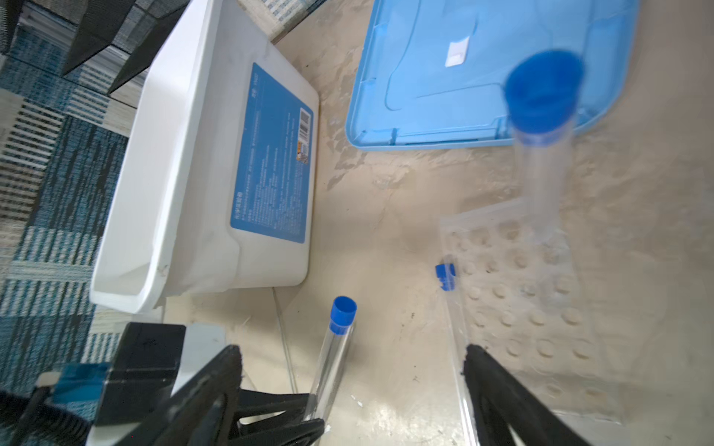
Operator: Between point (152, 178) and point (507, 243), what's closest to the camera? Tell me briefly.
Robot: Point (507, 243) is closer.
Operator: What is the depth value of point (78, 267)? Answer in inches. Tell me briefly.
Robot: About 23.0 inches.
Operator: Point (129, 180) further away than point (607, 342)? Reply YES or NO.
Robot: YES
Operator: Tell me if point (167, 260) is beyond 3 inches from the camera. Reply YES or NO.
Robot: YES
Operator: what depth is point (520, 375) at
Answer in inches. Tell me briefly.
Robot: It's 7.0 inches away.
